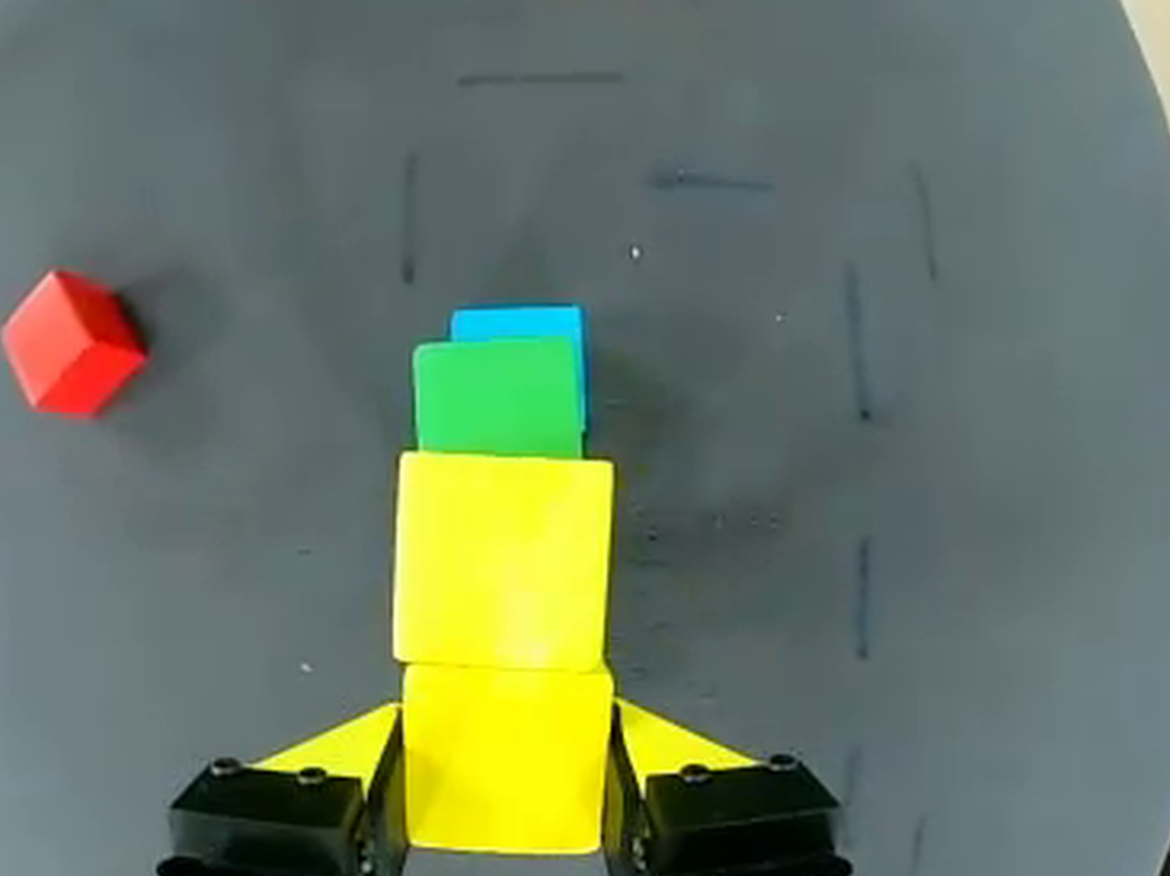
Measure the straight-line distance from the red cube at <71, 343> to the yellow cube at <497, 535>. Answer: Around 14 cm
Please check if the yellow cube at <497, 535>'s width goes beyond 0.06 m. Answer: No
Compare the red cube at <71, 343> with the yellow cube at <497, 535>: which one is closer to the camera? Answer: The yellow cube
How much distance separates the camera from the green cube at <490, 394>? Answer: Around 12 cm
